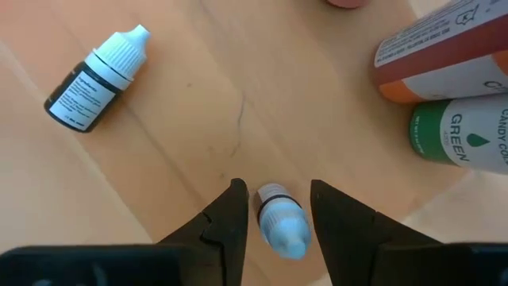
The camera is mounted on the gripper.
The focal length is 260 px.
If the robot shifts sideways to the camera's right, does it go away from or toward the white cap near x=121, y=55?
Away from.
To bring the white cap near x=121, y=55 toward the green-labelled bottle near x=460, y=139, should the gripper drag it leftward in the image?
No.
